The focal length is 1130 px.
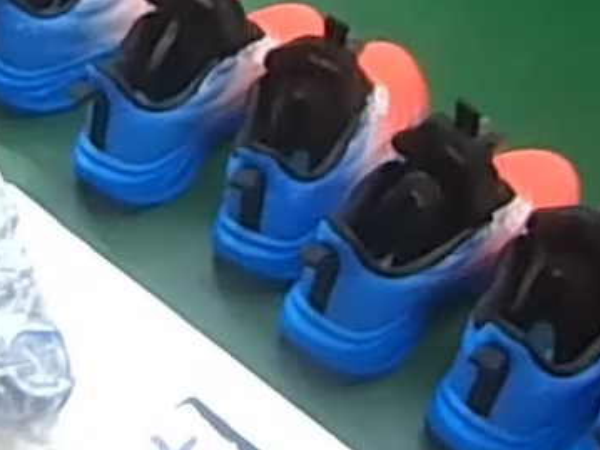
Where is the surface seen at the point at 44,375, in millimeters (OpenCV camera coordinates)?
(-148, 87, 640)

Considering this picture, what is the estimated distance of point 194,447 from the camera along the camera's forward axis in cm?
62.2

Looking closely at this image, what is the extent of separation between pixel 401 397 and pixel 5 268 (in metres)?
0.26

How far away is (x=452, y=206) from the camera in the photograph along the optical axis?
68.5 cm

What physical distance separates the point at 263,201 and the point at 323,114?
0.08 metres

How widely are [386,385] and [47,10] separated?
0.39m

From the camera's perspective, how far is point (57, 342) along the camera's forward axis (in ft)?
2.17

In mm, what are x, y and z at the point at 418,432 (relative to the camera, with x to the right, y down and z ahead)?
(74, 130, 706)

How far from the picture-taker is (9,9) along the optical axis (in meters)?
0.84

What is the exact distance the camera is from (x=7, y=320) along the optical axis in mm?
654

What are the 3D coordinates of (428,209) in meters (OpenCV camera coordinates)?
(0.077, -0.008, 0.696)

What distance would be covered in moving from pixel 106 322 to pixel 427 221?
8.23 inches

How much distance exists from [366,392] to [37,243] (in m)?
0.23

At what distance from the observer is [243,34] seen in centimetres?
80.4

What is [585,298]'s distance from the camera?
26.48 inches

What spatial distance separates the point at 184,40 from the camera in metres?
0.82

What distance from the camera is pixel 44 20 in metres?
0.85
